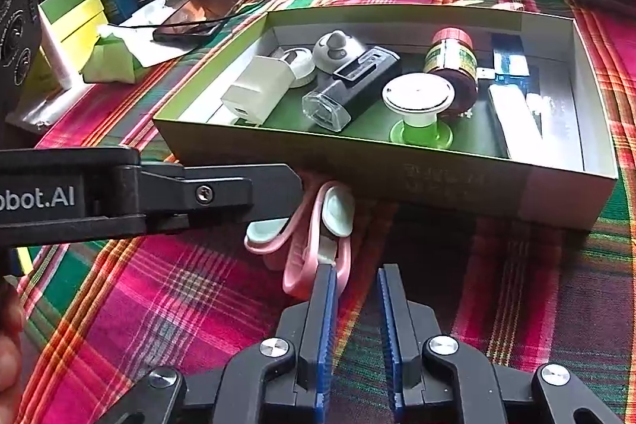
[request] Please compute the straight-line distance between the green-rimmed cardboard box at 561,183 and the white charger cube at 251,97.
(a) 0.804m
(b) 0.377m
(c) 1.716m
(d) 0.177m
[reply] (d) 0.177m
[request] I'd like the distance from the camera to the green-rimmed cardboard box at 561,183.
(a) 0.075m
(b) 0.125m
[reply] (b) 0.125m
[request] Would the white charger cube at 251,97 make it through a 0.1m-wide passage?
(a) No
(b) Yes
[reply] (b) Yes
